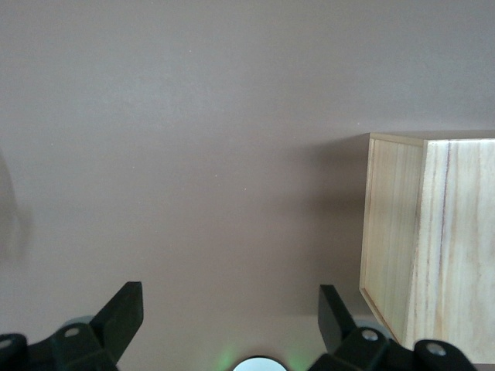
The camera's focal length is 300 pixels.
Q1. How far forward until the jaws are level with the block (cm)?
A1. ~25.6 centimeters.

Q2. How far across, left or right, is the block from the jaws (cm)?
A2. Right by 26.5 centimeters.

